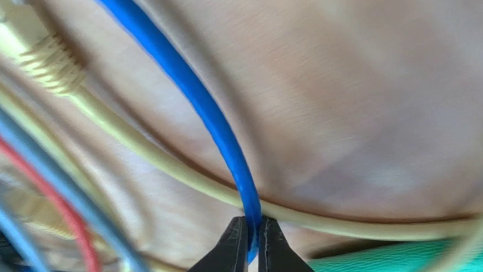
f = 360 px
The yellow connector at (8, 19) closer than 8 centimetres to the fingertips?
No.

